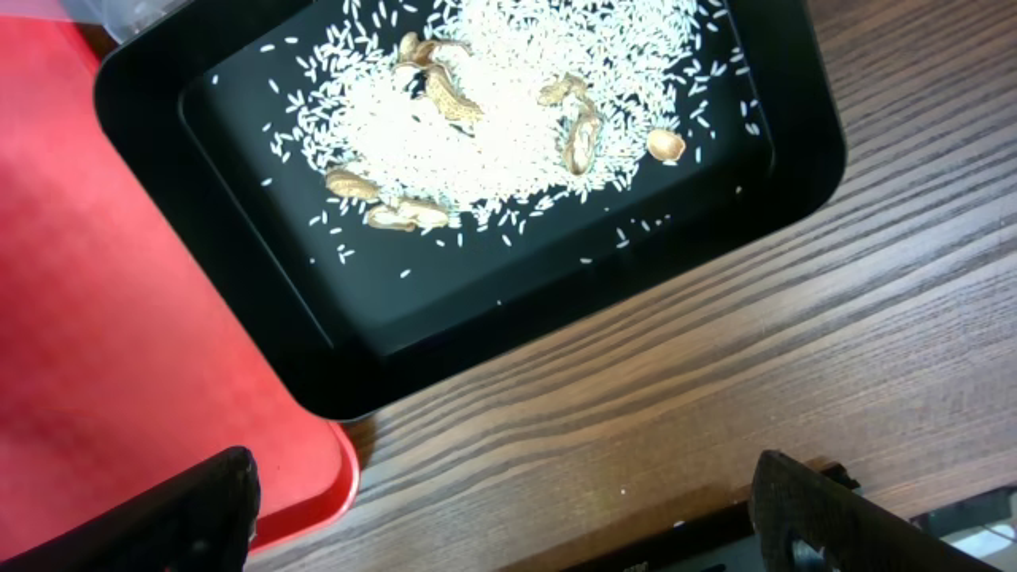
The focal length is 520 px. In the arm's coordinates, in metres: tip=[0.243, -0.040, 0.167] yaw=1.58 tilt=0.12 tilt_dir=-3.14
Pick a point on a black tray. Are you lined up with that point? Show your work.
Black tray: pixel (668, 239)
Spot straight below the gripper: (505, 247)
Error right in the picture ~ 0.080 m
Error up in the picture ~ 0.006 m
Picture right, in the arm's axes = (cos(yaw), sin(yaw)) = (cos(1.58), sin(1.58)) = (-0.009, 1.000)
Picture up, in the arm's axes = (-sin(yaw), cos(yaw)) = (-1.000, -0.009)
Move = error right * picture right + error up * picture up = 0.080 * (-0.009, 1.000) + 0.006 * (-1.000, -0.009) = (-0.007, 0.080) m
Goal = tip + move = (0.243, -0.040) + (-0.007, 0.080) = (0.236, 0.040) m
Distance to move = sqrt((-0.007)**2 + 0.080**2) = 0.080 m
Lined up (within 0.02 m)? 0.080 >= 0.02, so no
